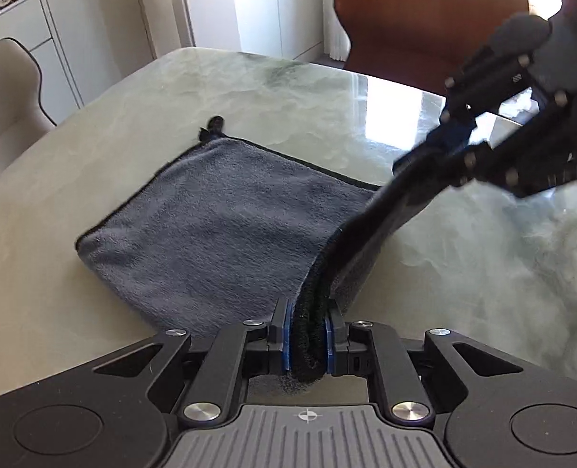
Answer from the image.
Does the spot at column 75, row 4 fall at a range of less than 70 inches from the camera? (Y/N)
Y
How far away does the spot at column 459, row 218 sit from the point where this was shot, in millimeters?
about 265 millimeters
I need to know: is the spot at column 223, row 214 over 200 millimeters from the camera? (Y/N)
Y
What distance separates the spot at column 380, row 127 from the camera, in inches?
about 14.0 inches
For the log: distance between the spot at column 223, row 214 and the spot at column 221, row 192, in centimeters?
about 2.6 centimeters
